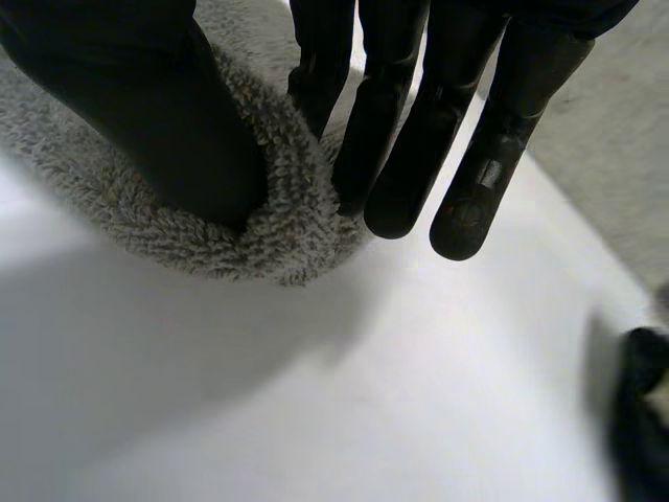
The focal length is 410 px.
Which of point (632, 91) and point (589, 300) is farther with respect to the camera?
point (632, 91)

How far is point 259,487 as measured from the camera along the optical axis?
11.8 cm

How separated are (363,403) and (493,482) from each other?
2.65 inches

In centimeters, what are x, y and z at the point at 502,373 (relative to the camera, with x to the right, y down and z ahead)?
(8.7, 6.4, 20.9)

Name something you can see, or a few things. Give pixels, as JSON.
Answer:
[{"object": "towel", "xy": [277, 224]}]

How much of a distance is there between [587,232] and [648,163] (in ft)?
0.501

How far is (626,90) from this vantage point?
1.694 feet

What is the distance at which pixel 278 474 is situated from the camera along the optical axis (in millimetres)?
123

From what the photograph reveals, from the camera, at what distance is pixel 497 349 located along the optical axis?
21.8 cm

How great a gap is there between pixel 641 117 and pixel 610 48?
9.5cm

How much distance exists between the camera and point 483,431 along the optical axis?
0.178 meters

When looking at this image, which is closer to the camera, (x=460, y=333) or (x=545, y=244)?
(x=460, y=333)

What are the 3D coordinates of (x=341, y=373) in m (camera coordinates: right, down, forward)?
(0.004, 0.047, 0.152)

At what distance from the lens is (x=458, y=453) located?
0.162 meters

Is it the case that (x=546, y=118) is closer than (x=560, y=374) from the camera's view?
No

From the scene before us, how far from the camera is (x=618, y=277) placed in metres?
0.446

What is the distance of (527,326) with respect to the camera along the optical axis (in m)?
0.252

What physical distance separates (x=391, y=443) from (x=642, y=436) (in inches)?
7.50
